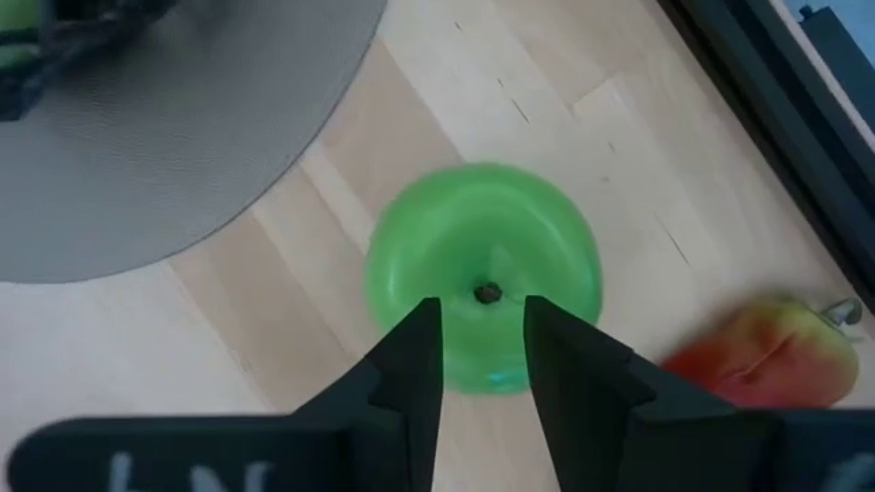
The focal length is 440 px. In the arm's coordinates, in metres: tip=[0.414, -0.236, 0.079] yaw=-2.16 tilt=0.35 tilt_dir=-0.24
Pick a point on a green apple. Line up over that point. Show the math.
Green apple: at (481, 241)
Spot straight below the gripper: (486, 297)
Error right in the image ~ -0.001 m
Error up in the image ~ 0.020 m
Image right, in the arm's axes = (cos(yaw), sin(yaw)) = (cos(-2.16), sin(-2.16)) = (-0.556, -0.831)
Image up, in the arm's axes = (-sin(yaw), cos(yaw)) = (0.831, -0.556)
Move = error right * image right + error up * image up = -0.001 * (-0.556, -0.831) + 0.020 * (0.831, -0.556) = (0.017, -0.010) m
Goal = tip + move = (0.414, -0.236) + (0.017, -0.010) = (0.431, -0.246) m
Length of the move = sqrt(0.017**2 + (-0.010)**2) = 0.01972 m
Already lined up (within 0.02 m)? 0.01972 < 0.02, so yes
